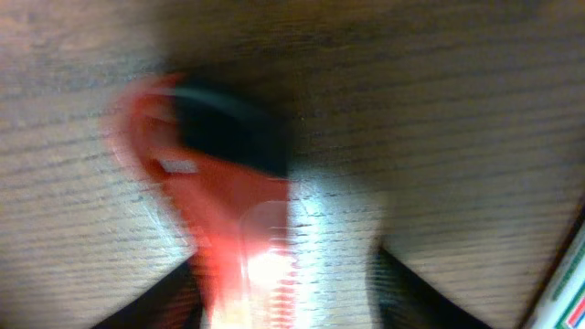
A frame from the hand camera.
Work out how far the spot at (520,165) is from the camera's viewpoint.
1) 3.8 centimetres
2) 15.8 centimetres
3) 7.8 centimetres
3)

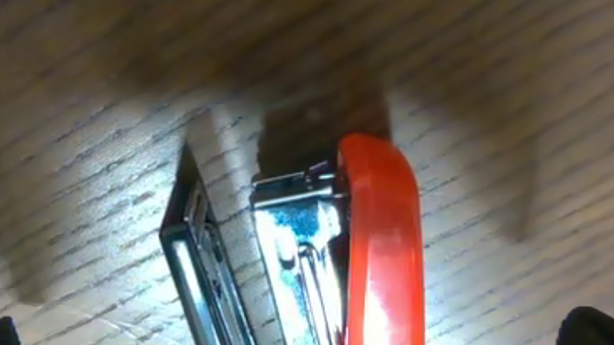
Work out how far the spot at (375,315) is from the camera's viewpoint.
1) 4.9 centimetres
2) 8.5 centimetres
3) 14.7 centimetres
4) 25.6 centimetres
2)

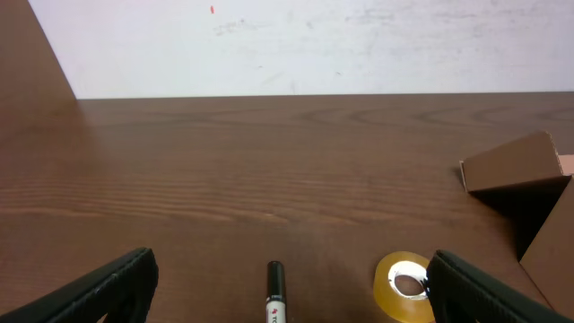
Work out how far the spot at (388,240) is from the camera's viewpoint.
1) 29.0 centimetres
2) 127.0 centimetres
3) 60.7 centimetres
1)

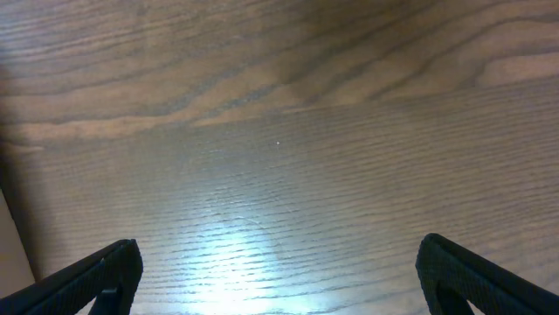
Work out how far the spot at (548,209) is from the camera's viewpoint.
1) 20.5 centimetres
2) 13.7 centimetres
1)

